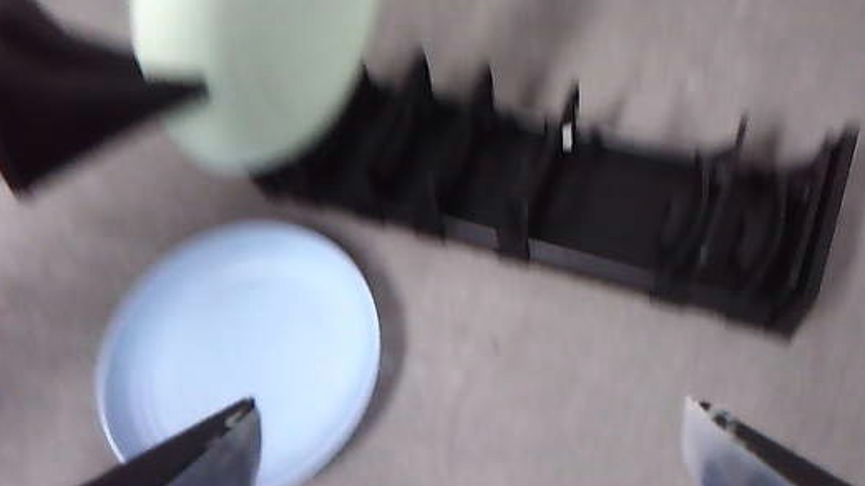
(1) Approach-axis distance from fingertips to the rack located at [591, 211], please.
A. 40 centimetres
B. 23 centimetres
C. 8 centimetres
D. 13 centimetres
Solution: A
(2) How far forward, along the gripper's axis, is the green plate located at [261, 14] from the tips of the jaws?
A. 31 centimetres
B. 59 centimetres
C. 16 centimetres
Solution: A
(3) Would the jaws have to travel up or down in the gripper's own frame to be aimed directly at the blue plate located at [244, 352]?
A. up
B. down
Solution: B
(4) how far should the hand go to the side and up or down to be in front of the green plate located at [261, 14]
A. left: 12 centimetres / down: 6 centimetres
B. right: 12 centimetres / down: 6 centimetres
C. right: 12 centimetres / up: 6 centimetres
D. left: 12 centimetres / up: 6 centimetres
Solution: D
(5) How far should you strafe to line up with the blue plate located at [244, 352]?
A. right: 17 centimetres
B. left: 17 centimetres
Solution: B
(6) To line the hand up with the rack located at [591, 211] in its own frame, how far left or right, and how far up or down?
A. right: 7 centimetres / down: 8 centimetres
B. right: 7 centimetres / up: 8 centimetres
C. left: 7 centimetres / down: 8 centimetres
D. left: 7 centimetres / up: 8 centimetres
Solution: A
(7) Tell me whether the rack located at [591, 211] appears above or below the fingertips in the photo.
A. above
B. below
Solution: A
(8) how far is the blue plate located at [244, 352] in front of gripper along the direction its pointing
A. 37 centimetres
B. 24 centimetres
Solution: A
